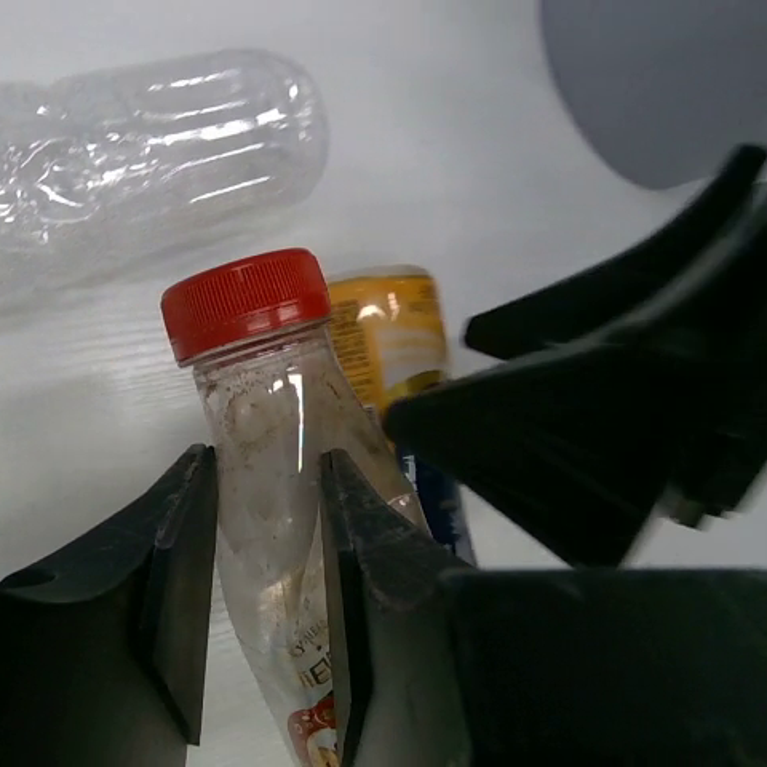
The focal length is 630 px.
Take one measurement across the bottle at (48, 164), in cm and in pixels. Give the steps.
True size ≈ 6.7 cm
Endpoints: (34, 84), (69, 283)
Apparent size = sqrt((69 - 34)^2 + (283 - 84)^2) = 202 px
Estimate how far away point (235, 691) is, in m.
0.25
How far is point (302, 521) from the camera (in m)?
0.15
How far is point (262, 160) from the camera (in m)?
0.23
